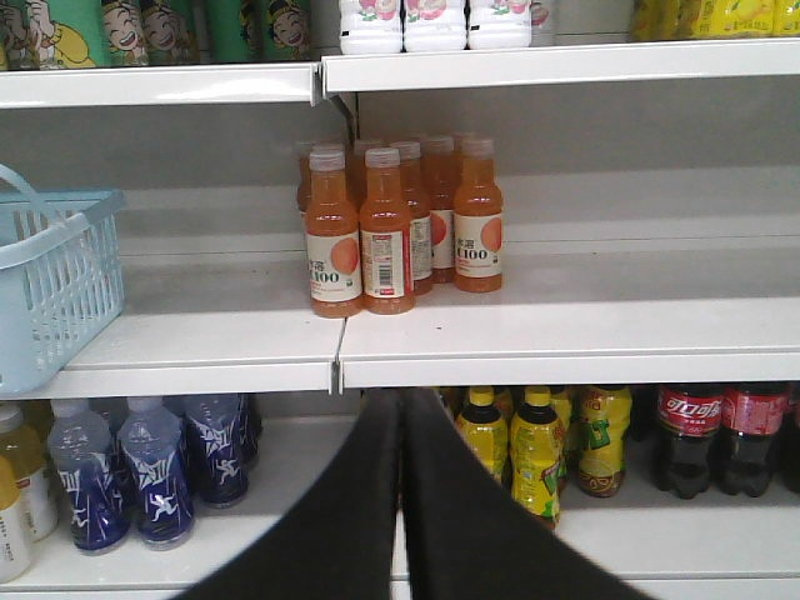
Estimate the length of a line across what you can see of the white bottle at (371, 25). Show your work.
Physical size: about 6.0 cm
Opposite edges: (340, 27), (400, 25)
Size in pixels = sqrt((400 - 340)^2 + (27 - 25)^2) = 60 px
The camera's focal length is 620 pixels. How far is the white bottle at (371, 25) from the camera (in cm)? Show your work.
Distance from the camera = focal length * physical size / size in pixels = 620 * 6.0 / 60 = 62.0 cm
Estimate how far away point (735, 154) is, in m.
0.91
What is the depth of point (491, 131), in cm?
91.2
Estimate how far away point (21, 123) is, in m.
0.91
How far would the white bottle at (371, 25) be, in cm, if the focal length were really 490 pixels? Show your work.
Distance from the camera = focal length * physical size / size in pixels = 490 * 6.0 / 60 = 49.0 cm
